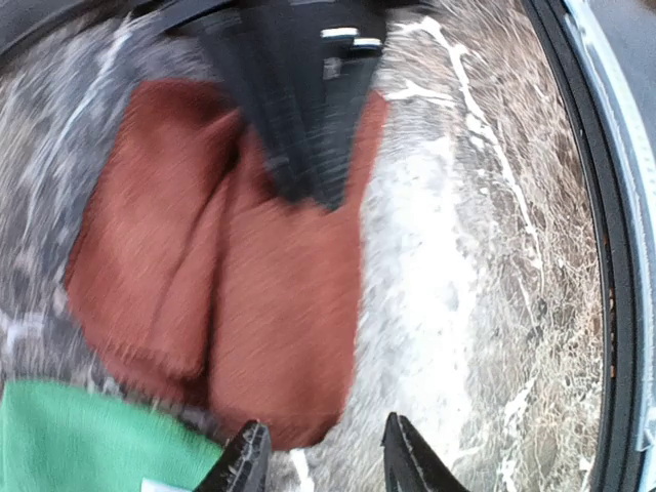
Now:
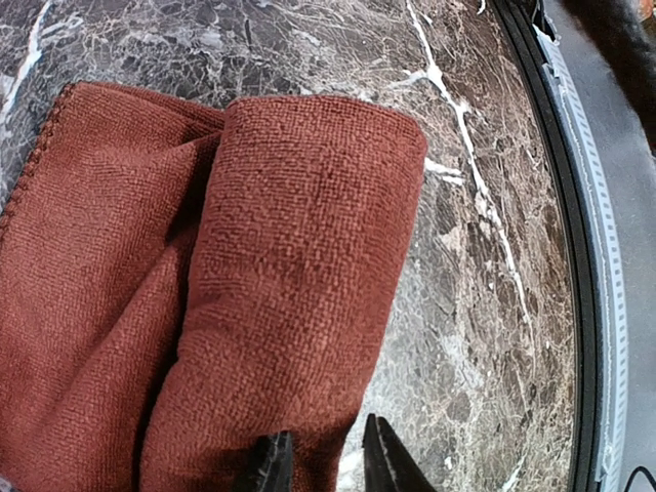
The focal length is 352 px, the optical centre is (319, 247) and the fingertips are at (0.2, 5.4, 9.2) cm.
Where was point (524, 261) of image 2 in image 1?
[526, 177]
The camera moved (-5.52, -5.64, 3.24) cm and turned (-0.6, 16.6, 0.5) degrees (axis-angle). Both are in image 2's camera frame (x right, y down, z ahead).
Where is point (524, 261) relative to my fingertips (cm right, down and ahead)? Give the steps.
In image 1: (526, 177)
Lens distortion: significant, but it mostly cancels in the depth
With the camera's turn undone = (526, 177) rotated by (0.6, -16.6, -0.5) degrees = (406, 180)
Shift in x = 406 - 524 = -118 px
Pixels from centre = 406 - 319 = 87 px
Depth = (focal length × move right - pixels from centre × move ahead) / shift = (352 × (-5.52) - 87 × 3.24) / (-118) = (-1943.04 - 281.88) / (-118) = -2224.92 / (-118) = 18.9 cm
Right of the camera ≈ 12.5 cm
Down from the camera ≈ 0.9 cm
Offset = (right, down, depth) - fingertips = (12.5, 0.9, 18.9) - (0.2, 5.4, 9.2) = (12.3, -4.5, 9.7) cm
Would closing now pinch that exact spot? no
